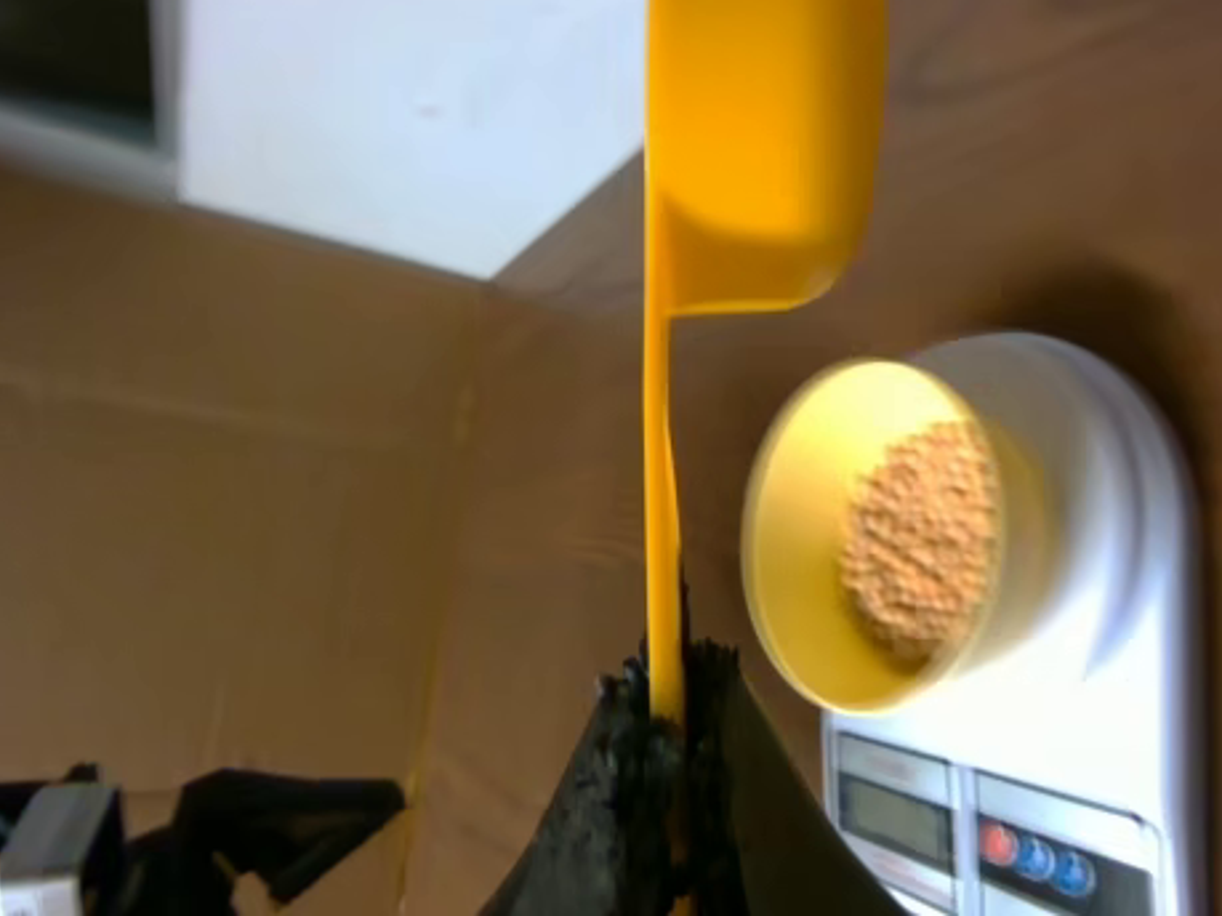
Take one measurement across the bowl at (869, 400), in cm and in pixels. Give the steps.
Actual size ~ 11.8 cm
Opposite edges: (819, 705), (936, 379)
Size in pixels = sqrt((936 - 819)**2 + (705 - 379)**2) = 346 px
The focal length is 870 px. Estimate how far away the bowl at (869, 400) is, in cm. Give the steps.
Distance = focal length * actual size / size in pixels = 870 * 11.8 / 346 = 29.7 cm
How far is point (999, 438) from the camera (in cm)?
26.6
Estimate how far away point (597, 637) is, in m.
0.64
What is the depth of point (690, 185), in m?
0.12
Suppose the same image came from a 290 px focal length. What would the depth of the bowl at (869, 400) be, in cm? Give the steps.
Distance = focal length * actual size / size in pixels = 290 * 11.8 / 346 = 9.9 cm
